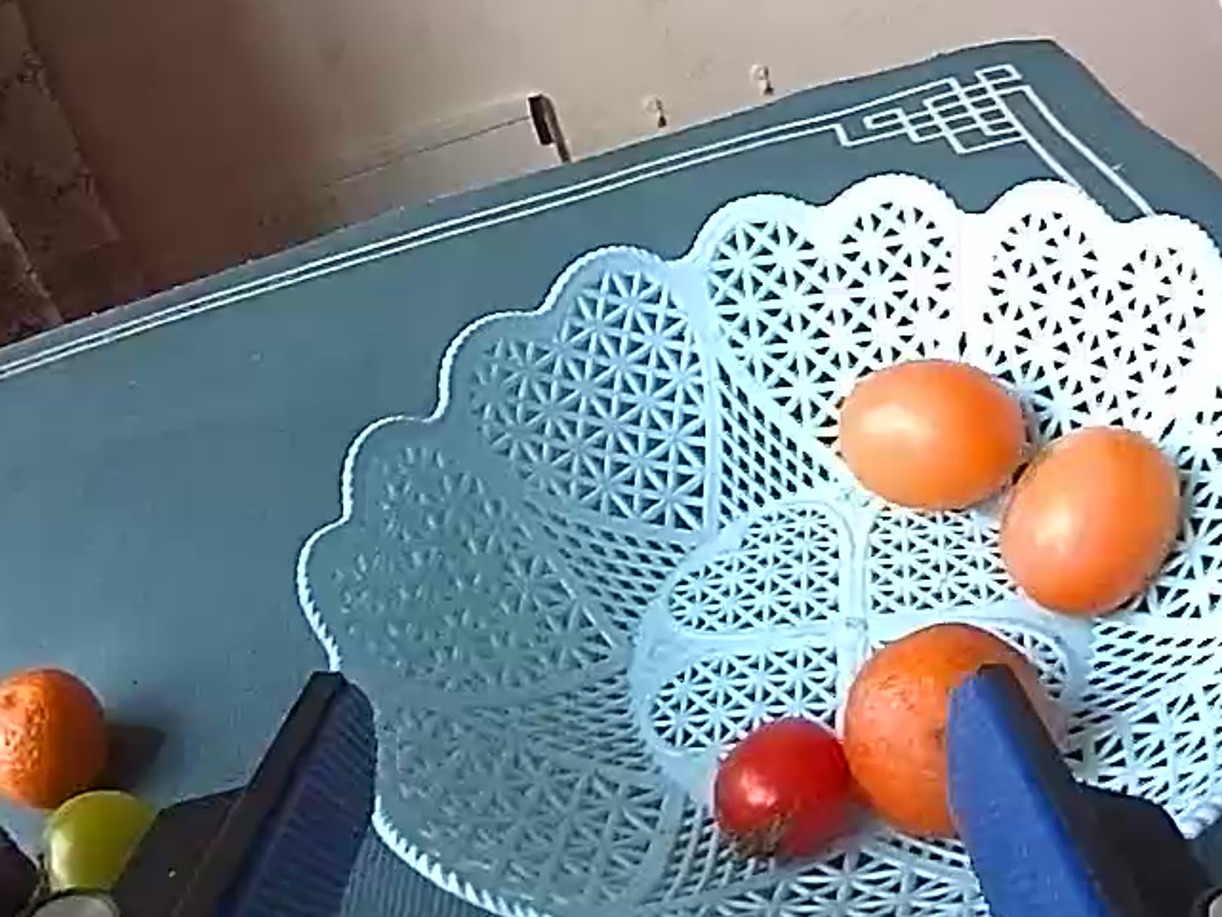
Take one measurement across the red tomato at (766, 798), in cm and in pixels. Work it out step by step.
True size ≈ 2.6 cm
Edges: (716, 817), (848, 768)
Size in pixels = √((848 - 716)² + (817 - 768)²) = 141 px
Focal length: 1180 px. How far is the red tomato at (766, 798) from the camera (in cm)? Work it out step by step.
Distance = focal length × true size / size in pixels = 1180 × 2.6 / 141 = 21.8 cm
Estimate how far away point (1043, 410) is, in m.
0.283
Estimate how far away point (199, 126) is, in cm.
143.0
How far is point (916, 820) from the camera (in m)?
0.200
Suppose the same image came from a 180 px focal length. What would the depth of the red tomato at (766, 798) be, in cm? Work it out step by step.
Distance = focal length × true size / size in pixels = 180 × 2.6 / 141 = 3.3 cm
